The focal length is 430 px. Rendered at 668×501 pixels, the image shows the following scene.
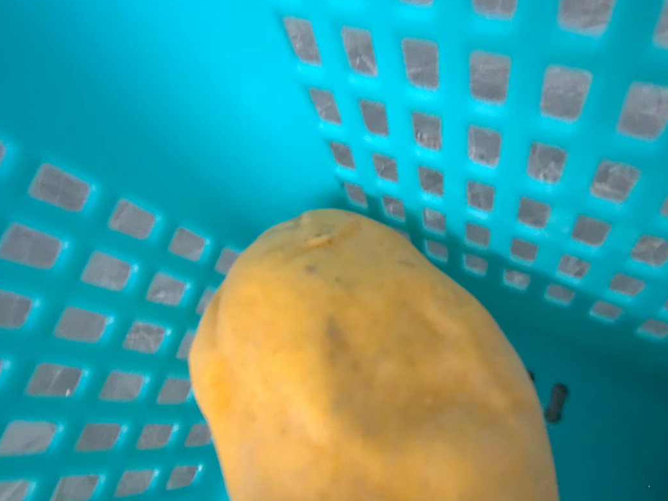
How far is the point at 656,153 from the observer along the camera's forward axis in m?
0.055

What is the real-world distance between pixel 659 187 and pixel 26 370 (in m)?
0.110

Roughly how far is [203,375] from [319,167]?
0.153 ft

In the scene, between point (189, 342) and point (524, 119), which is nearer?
point (524, 119)

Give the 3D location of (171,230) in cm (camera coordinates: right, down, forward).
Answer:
(-3.3, -0.4, 9.8)

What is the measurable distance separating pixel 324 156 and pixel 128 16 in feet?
0.131

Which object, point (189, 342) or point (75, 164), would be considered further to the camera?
point (189, 342)

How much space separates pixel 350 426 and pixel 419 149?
0.151 feet

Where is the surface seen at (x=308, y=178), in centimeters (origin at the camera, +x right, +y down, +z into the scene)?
(-0.5, -1.6, 10.2)

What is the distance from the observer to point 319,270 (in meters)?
0.076

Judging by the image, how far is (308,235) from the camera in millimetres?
85

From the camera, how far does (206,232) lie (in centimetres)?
10.4

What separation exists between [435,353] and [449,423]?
1.0 cm

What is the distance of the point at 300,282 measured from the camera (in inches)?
2.95

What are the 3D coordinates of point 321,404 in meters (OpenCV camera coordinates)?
(-0.001, 0.021, 0.063)

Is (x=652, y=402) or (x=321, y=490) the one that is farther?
(x=652, y=402)

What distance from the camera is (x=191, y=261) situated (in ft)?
0.340

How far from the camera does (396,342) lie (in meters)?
0.069

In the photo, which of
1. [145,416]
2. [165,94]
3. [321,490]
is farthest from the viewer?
[145,416]

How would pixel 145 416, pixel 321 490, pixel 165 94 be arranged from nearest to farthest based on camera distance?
pixel 321 490 < pixel 165 94 < pixel 145 416

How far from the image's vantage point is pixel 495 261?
0.306ft

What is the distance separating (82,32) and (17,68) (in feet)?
0.033

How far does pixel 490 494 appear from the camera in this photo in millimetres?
57
